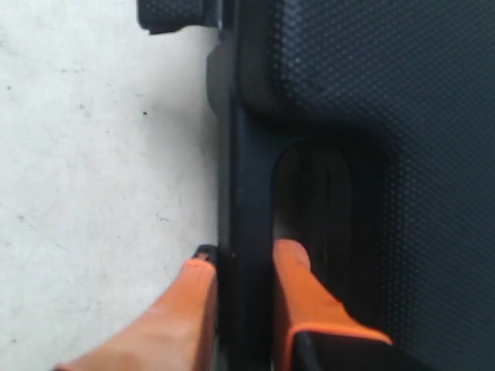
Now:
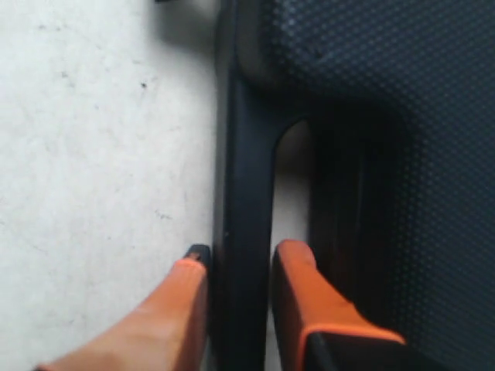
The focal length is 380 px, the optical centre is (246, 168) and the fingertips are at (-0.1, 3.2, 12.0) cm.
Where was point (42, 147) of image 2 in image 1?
[65, 164]
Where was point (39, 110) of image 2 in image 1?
[62, 135]
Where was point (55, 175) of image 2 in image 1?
[74, 186]
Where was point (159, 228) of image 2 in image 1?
[159, 228]
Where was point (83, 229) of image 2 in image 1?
[97, 230]
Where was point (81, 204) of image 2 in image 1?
[95, 209]
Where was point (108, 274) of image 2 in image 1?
[118, 267]
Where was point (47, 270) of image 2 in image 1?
[68, 264]
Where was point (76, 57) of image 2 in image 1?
[91, 93]
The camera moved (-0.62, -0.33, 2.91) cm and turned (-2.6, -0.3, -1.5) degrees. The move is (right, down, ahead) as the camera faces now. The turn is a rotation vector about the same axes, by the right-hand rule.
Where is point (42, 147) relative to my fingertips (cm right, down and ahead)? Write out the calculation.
Same point in image 1: (65, 164)
Lens distortion: small
Without the rotation = (65, 164) rotated by (2.6, 0.3, 1.5) degrees = (68, 142)
Disparity in x = 68 − 42 = 26 px
Pixels from centre = 68 − 246 = -178 px
Depth = (focal length × move right − pixels from centre × move ahead) / disparity = (380 × (-0.62) − (-178) × 2.91) / 26 = (-235.6 − (-517.98)) / 26 = 282.38 / 26 = 10.9 cm
Right of the camera = (x − centre x) × depth / focal length = (42 − 246) × 10.9 / 380 = -5.9 cm
Down from the camera = (y − centre y) × depth / focal length = (147 − 168) × 10.9 / 380 = -0.6 cm
Offset = (right, down, depth) − fingertips = (-5.9, -0.6, 10.9) − (-0.1, 3.2, 12.0) = (-5.8, -3.8, -1.1) cm
Between the fingers? no
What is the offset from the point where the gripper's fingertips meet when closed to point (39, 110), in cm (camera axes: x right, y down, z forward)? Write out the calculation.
Same point in image 1: (62, 135)
Lens distortion: small
Without the rotation = (62, 135) rotated by (2.6, 0.3, 1.5) degrees = (65, 113)
Disparity in x = 65 − 39 = 26 px
Pixels from centre = 65 − 246 = -181 px
Depth = (focal length × move right − pixels from centre × move ahead) / disparity = (380 × (-0.62) − (-181) × 2.91) / 26 = (-235.6 − (-526.71)) / 26 = 291.11 / 26 = 11.2 cm
Right of the camera = (x − centre x) × depth / focal length = (39 − 246) × 11.2 / 380 = -6.1 cm
Down from the camera = (y − centre y) × depth / focal length = (110 − 168) × 11.2 / 380 = -1.7 cm
Offset = (right, down, depth) − fingertips = (-6.1, -1.7, 11.2) − (-0.1, 3.2, 12.0) = (-6.0, -4.9, -0.8) cm
Between the fingers? no
